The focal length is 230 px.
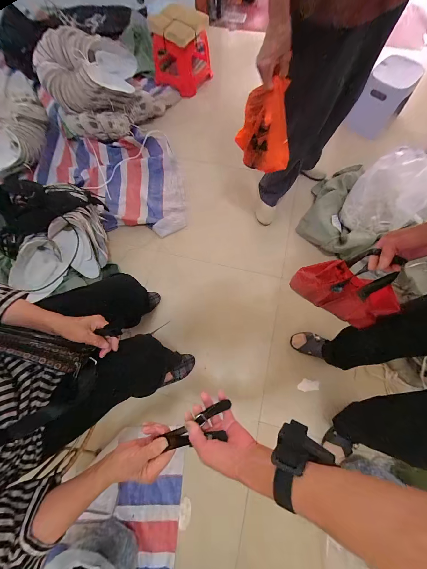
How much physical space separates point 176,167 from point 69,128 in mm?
634

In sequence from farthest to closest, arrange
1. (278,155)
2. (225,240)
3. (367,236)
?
(225,240), (367,236), (278,155)

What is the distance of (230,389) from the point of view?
91.4 centimetres

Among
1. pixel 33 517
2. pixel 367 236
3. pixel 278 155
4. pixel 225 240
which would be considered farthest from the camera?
pixel 225 240

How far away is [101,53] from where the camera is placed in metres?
1.13

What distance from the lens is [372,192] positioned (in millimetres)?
971

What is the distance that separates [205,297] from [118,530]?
2.731 ft

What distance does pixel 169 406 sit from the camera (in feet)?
2.93

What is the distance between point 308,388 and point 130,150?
1527 mm

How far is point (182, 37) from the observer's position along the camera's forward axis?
1.17 meters

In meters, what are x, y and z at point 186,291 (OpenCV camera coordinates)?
(-0.124, 0.030, 1.055)

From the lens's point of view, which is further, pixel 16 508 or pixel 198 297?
pixel 198 297

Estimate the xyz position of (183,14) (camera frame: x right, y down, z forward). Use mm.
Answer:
(-150, -1342, 1149)

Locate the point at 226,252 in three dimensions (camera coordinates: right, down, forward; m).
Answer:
(0.064, -0.158, 1.137)

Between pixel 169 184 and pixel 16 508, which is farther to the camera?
pixel 169 184

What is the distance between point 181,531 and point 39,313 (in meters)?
0.84

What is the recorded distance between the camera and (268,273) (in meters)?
1.10

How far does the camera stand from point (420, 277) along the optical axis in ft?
2.88

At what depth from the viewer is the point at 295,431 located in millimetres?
319

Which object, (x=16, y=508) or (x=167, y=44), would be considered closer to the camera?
(x=16, y=508)

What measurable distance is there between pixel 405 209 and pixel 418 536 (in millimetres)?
1119

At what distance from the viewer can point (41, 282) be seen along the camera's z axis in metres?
0.98

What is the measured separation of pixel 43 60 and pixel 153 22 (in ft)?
1.93
